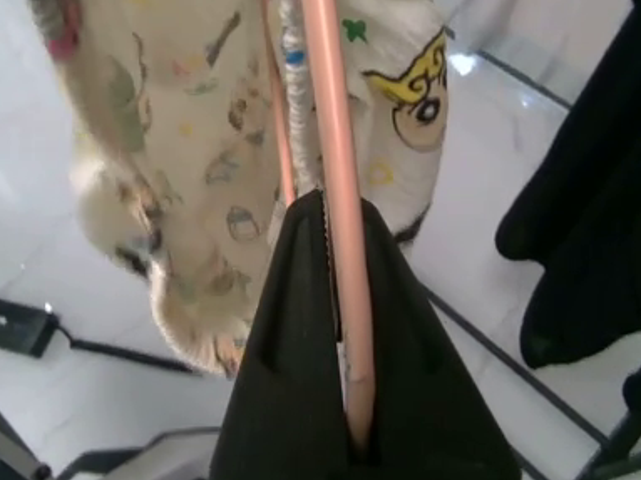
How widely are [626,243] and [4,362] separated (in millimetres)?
1175

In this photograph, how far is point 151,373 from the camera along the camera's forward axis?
1.130m

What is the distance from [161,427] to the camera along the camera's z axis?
1.077 m

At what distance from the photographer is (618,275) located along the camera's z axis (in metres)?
0.581

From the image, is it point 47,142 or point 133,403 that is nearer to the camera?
point 133,403

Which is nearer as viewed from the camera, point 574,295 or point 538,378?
point 574,295

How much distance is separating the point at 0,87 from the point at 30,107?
14.4cm

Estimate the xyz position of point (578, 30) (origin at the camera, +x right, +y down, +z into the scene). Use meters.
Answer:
(0.616, -0.501, 1.312)

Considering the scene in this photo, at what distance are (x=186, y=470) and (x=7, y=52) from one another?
1.454 meters

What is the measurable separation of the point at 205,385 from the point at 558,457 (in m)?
0.697

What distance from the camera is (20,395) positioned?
1100 millimetres

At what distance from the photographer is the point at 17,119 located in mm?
1464

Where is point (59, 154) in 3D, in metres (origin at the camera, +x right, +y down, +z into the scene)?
(-0.700, -0.229, 1.403)

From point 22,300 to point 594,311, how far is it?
114.5cm

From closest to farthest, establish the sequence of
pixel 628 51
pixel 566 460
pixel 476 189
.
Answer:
pixel 628 51 → pixel 566 460 → pixel 476 189

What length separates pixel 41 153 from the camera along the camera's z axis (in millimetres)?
1409

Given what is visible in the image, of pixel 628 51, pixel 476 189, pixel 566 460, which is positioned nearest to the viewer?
pixel 628 51

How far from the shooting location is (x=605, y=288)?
23.98 inches

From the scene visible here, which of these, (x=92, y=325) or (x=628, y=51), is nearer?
(x=628, y=51)

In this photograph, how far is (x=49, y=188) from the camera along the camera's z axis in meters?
1.355

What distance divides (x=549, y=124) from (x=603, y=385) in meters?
0.697

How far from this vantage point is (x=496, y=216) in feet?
4.388

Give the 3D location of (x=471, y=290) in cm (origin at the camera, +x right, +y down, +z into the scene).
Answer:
(33.5, 11.2, 123.7)
